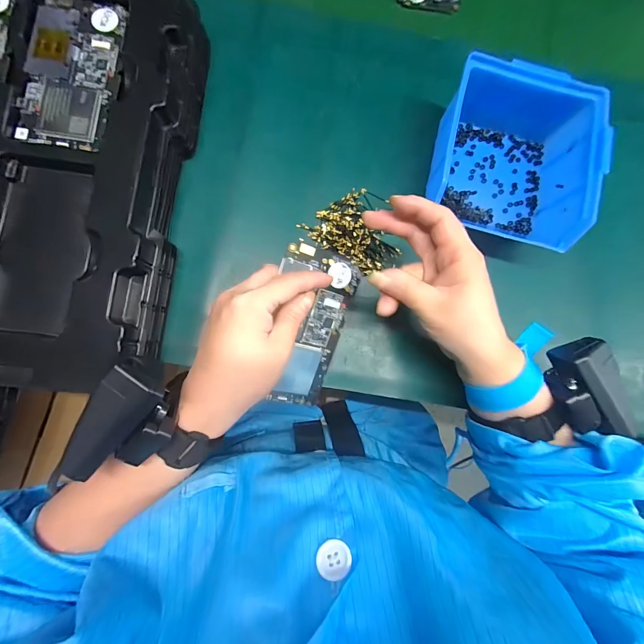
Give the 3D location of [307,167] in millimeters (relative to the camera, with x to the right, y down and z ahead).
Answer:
(-13, -144, 305)

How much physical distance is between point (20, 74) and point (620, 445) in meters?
0.50

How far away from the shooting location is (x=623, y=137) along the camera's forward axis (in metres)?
0.36

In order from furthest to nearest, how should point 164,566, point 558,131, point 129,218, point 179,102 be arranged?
point 558,131, point 179,102, point 129,218, point 164,566

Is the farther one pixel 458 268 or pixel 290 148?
pixel 290 148

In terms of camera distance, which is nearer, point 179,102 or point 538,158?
point 179,102

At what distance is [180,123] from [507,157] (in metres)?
0.30

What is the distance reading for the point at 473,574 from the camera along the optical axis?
0.17 meters

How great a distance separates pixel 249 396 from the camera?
0.22m

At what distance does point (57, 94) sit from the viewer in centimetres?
25.5

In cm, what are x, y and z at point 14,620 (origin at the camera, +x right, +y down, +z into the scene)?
(-17.0, 16.5, 18.1)

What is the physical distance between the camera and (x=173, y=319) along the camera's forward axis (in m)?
0.28

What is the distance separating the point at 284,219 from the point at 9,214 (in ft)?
0.69

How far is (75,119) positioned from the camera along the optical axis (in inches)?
9.96

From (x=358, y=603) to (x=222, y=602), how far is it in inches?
2.80

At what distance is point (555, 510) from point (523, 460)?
47 millimetres

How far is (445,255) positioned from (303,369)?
13.8 centimetres

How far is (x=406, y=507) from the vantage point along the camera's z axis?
0.20 meters

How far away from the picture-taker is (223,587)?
16.1cm

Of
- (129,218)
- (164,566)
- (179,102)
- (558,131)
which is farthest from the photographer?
(558,131)

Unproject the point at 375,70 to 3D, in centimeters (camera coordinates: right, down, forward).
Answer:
(5.2, -24.5, 31.8)

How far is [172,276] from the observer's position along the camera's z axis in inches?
11.36

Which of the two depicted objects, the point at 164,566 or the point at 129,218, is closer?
the point at 164,566
